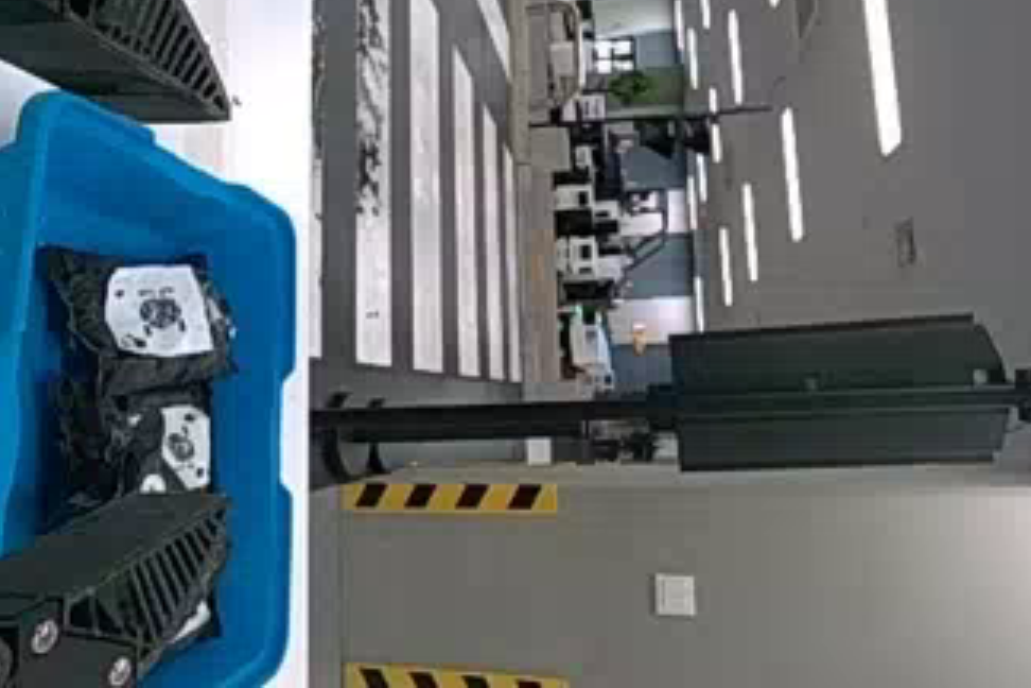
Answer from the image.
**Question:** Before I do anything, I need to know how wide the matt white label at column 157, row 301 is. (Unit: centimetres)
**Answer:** 5.8 cm

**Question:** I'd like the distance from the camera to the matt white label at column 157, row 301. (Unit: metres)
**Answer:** 0.417 m

